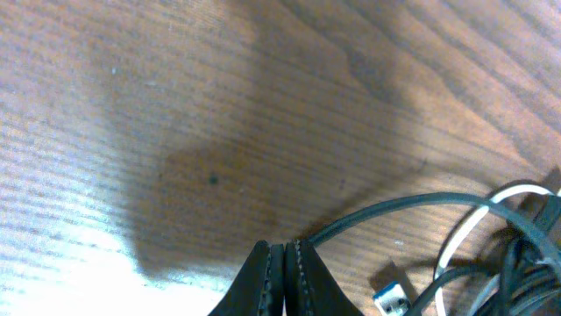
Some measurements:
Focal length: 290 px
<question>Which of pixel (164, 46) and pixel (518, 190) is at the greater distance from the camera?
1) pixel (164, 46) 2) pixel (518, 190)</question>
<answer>2)</answer>
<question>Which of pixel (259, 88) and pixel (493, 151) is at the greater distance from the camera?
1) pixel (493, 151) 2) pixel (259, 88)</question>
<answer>1)</answer>
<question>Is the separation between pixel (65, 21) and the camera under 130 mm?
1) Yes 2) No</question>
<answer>1)</answer>
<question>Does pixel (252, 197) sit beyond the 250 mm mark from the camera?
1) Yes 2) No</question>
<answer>2)</answer>
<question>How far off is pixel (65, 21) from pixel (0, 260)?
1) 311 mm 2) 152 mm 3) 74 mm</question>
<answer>3)</answer>
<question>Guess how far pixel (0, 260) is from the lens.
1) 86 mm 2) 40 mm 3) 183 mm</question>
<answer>1)</answer>
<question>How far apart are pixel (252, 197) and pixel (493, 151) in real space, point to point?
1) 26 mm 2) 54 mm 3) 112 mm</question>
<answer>3)</answer>
